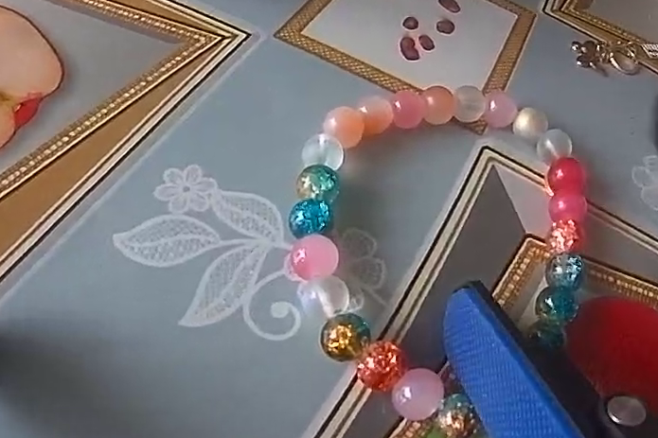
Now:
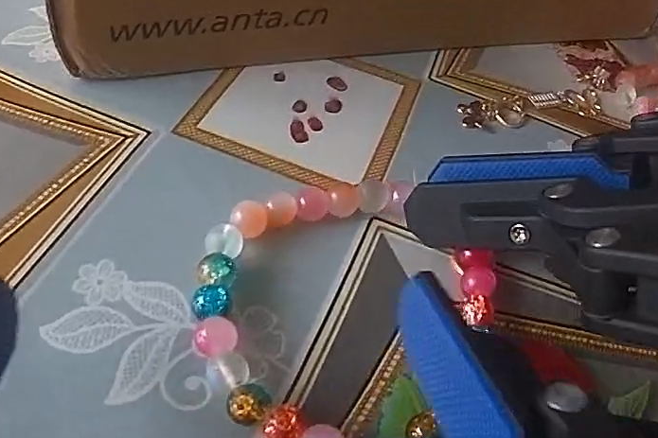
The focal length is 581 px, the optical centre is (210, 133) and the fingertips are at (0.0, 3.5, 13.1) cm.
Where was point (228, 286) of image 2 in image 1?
[331, 202]
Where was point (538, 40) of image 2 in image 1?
out of view
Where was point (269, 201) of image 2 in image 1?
[364, 106]
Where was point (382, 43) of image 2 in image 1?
out of view
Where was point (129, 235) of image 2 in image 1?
[220, 139]
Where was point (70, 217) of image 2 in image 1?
[157, 117]
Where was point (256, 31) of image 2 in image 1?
out of view
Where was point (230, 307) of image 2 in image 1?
[331, 227]
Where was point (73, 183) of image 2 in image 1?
[163, 82]
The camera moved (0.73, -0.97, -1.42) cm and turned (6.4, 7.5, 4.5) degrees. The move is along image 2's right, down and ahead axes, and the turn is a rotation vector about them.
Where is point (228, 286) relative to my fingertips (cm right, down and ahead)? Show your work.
Same point in image 1: (331, 202)
Lens distortion: small
With the camera's turn undone = (331, 202) rotated by (-6.4, -7.5, -4.5) degrees = (262, 260)
Shift in x = 262 - 228 = 34 px
Pixels from centre = 262 - 210 = 52 px
Depth = (focal length * move right - pixels from centre * move ahead) / shift = (581 * 0.73 - 52 * (-1.42)) / 34 = (424.13 - (-73.84)) / 34 = 497.97 / 34 = 14.6 cm
Right of the camera: about 0.5 cm
Down from the camera: about 4.0 cm
Offset = (right, down, depth) - fingertips = (0.5, 4.0, 14.6) - (0.0, 3.5, 13.1) = (0.5, 0.5, 1.5) cm
If I closed now, would that point be between the fingertips? maybe
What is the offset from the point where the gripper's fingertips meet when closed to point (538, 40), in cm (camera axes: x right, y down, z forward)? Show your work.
Same point in image 1: out of view, so can't triangulate
Depth by eye: about 23.8 cm
Right of the camera: about 15.3 cm
Down from the camera: about -4.3 cm
Offset = (right, down, depth) - fingertips = (15.3, -4.3, 23.8) - (0.0, 3.5, 13.1) = (15.3, -7.8, 10.7) cm
If I closed now, would that point be between the fingertips? no
